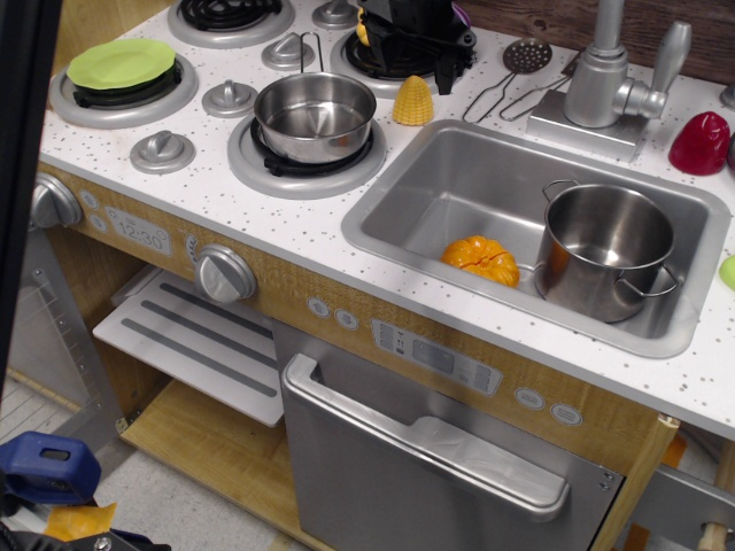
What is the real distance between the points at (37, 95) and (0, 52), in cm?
1.7
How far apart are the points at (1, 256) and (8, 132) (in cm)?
3.4
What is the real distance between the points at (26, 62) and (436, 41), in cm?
40.8
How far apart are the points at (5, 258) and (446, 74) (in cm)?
41.8
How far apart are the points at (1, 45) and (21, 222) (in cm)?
4.8
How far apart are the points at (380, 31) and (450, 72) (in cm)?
6.7
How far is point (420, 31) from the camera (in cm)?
52.4
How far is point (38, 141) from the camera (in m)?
0.195
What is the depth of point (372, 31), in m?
0.557
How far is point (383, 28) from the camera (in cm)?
56.0
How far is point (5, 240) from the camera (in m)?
0.193
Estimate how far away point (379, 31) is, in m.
0.558
